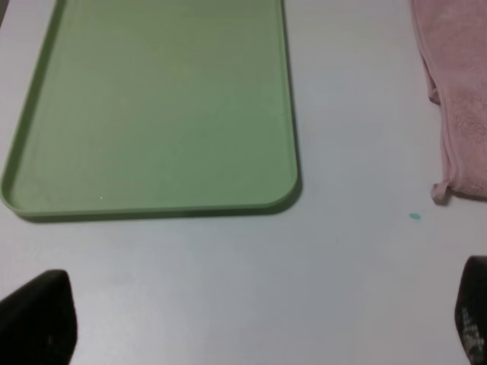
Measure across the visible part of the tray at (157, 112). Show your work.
Actual span ≈ 25.6 cm
Edges: (23, 109), (291, 103)
Span in the image = √((291 − 23)² + (109 − 103)²) = 268 px
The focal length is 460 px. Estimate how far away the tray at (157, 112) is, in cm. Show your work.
Depth = focal length × actual span / span in the image = 460 × 25.6 / 268 = 43.9 cm
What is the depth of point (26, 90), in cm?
46.8
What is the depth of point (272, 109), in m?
0.44
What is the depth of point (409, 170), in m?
0.41
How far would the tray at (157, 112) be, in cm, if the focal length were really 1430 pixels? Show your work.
Depth = focal length × actual span / span in the image = 1430 × 25.6 / 268 = 136.6 cm
